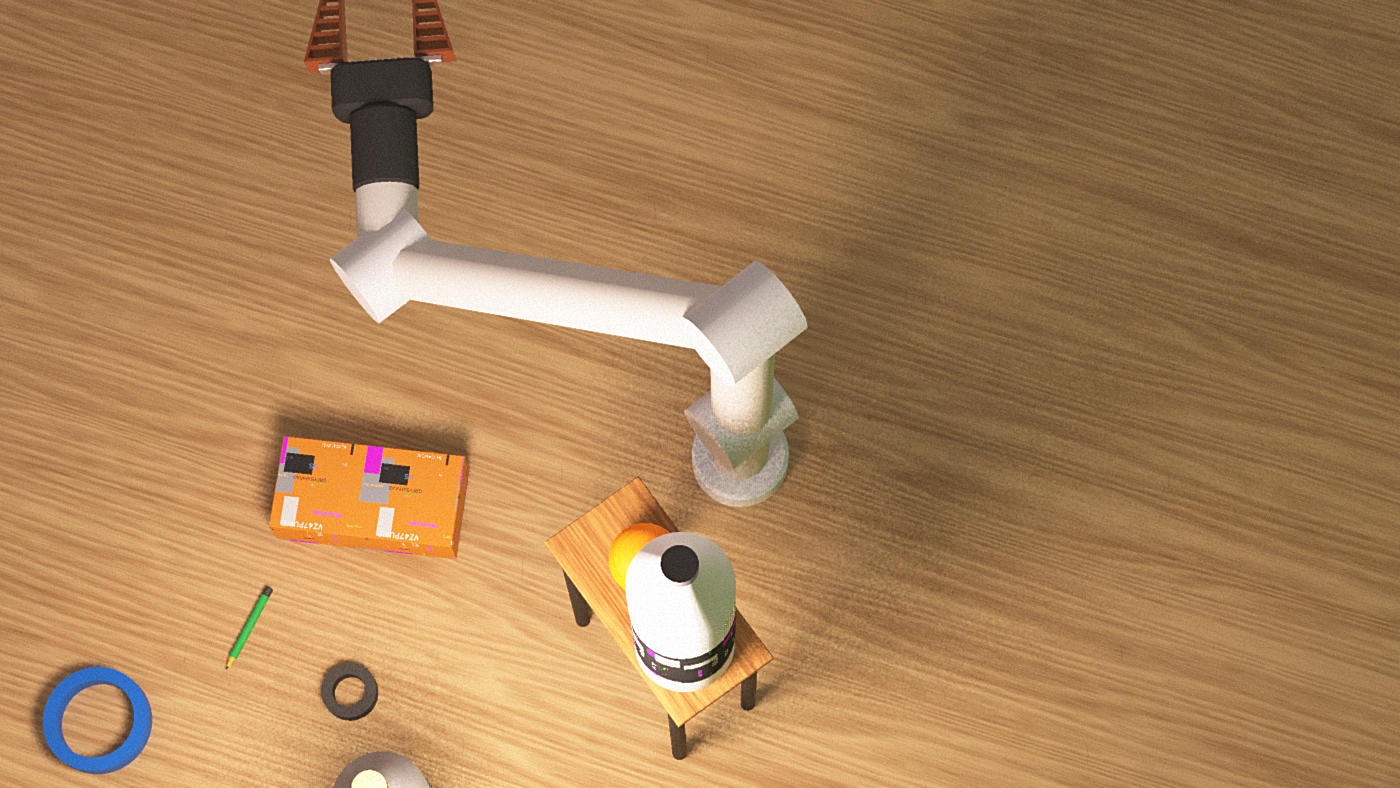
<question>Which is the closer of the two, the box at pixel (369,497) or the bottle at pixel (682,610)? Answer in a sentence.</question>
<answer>The bottle is closest.</answer>
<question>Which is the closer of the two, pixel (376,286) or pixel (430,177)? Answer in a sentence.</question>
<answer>Pixel (376,286) is closest.</answer>
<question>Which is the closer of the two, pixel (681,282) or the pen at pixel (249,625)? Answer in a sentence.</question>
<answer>Pixel (681,282) is closest.</answer>
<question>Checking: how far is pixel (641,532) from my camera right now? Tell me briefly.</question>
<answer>About 2.36 m.</answer>
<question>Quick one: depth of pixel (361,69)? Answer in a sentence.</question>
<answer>The camera is 2.49 m from pixel (361,69).</answer>
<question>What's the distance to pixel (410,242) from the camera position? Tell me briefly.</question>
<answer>About 2.44 m from the camera.</answer>
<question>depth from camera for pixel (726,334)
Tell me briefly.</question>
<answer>Somewhere near 2.26 m.</answer>
